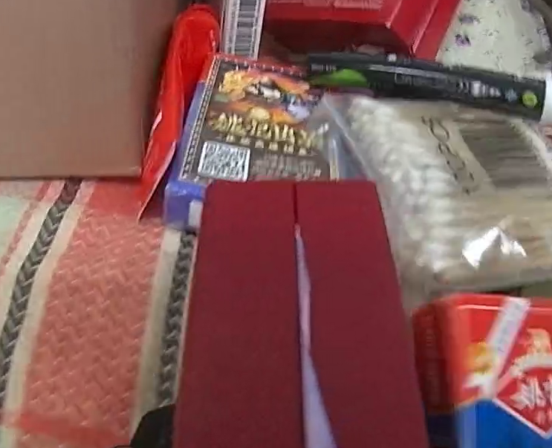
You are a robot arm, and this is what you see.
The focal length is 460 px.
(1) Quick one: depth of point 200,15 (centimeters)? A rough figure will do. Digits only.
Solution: 19
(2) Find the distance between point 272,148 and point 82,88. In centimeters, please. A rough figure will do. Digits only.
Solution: 7
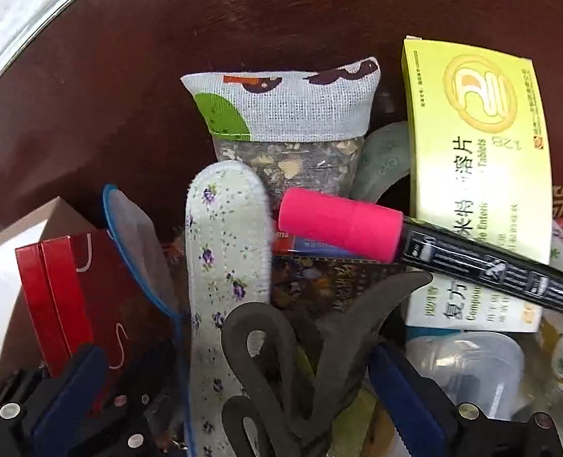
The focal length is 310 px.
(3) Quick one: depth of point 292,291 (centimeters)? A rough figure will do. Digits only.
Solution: 16
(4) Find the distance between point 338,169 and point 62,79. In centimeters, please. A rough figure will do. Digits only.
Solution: 18
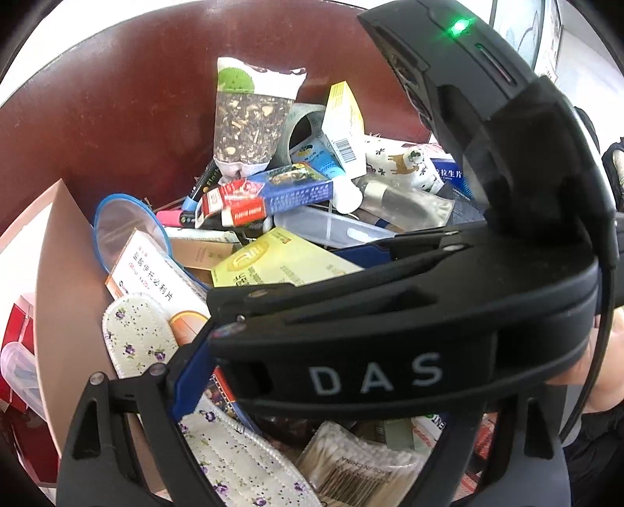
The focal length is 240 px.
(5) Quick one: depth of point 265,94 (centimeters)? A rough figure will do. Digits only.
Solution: 18
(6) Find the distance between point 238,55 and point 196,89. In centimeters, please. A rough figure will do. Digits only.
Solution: 7
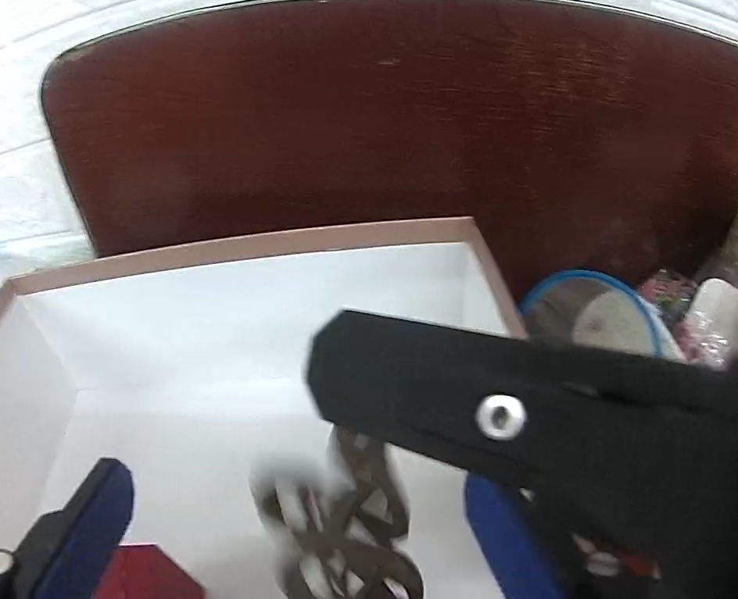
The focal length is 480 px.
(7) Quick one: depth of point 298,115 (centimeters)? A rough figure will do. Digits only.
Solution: 23
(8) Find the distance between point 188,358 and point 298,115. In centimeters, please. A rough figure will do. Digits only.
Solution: 16
